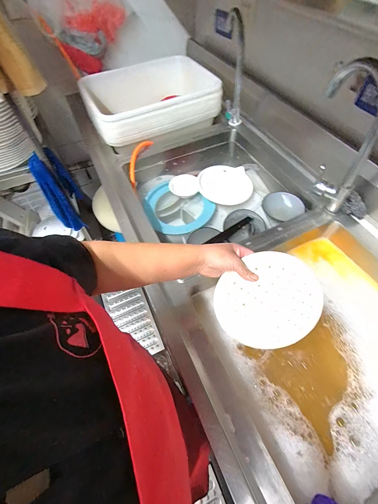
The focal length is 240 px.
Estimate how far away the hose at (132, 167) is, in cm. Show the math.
Edges: (151, 141), (133, 188)
Physical size ≈ 19.2 cm
Size in the image = √((151 − 133)² + (188 − 141)²) = 50 px
Distance from the camera = focal length × physical size / size in the image = 240 × 19.2 / 50 = 92.2 cm
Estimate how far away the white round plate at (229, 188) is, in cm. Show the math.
Edges: (199, 185), (253, 185)
Physical size ≈ 19.7 cm
Size in the image = 253 − 199 = 54 px
Distance from the camera = focal length × physical size / size in the image = 240 × 19.7 / 54 = 87.6 cm
